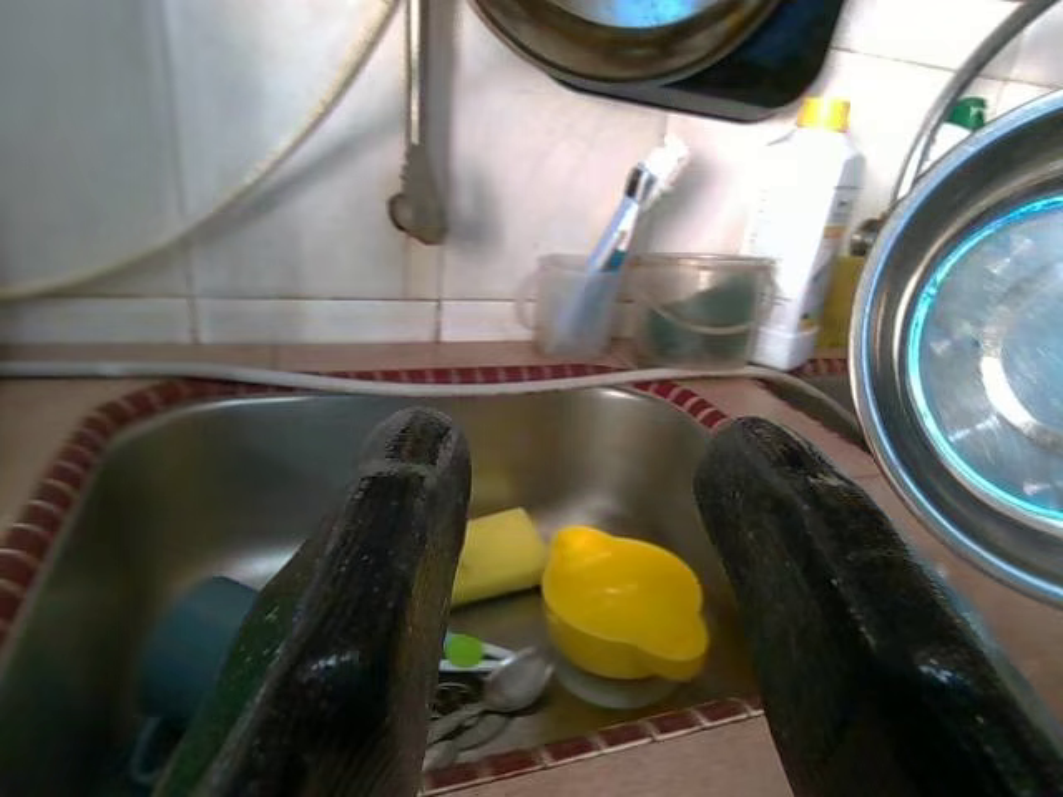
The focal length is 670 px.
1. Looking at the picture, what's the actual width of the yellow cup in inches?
Roughly 4.2 inches.
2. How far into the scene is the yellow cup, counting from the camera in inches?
Close to 17.1 inches.
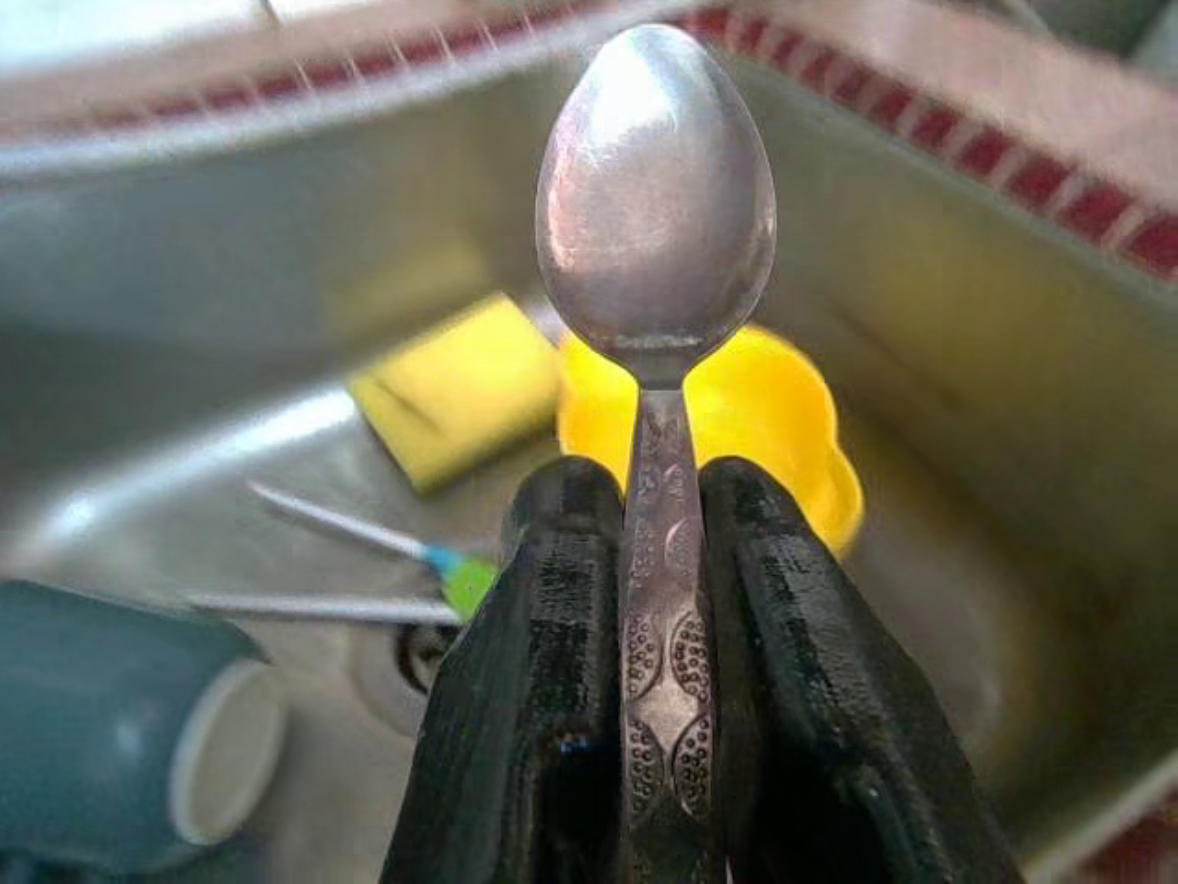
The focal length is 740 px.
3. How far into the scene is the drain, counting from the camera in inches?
Close to 11.5 inches.
